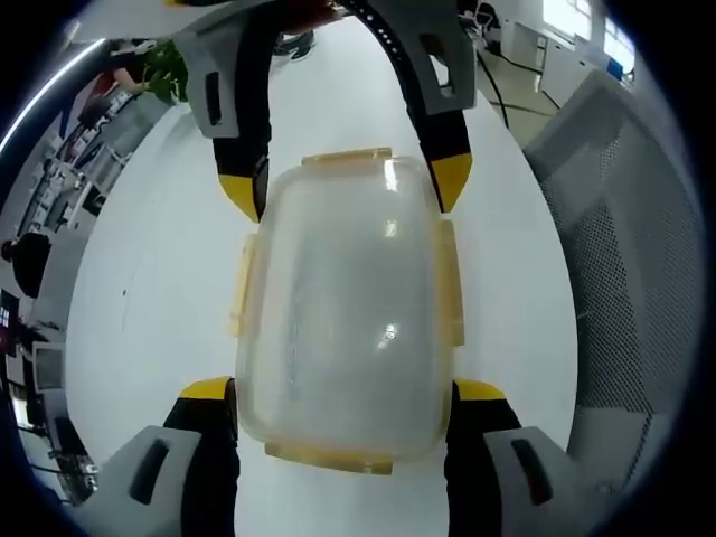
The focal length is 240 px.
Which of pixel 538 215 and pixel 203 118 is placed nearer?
pixel 203 118

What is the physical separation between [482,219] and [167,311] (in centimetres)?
35.8

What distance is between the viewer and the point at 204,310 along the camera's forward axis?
0.21 metres

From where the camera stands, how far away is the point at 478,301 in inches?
6.21

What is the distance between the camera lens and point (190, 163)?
34.0 centimetres

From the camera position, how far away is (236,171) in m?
0.10

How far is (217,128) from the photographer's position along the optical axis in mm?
77

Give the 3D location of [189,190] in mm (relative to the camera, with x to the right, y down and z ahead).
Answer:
(-268, -132, 301)

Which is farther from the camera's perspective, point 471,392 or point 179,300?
point 179,300

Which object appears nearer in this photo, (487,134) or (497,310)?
(497,310)

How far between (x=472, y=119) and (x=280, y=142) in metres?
0.26

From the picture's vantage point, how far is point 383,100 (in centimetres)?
27.2

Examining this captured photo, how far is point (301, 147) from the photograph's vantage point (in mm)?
263

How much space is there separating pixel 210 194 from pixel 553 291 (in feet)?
1.34

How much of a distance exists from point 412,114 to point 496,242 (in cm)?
13.5

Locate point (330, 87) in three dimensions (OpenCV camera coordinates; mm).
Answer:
(-42, -319, 319)

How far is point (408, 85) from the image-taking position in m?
0.07
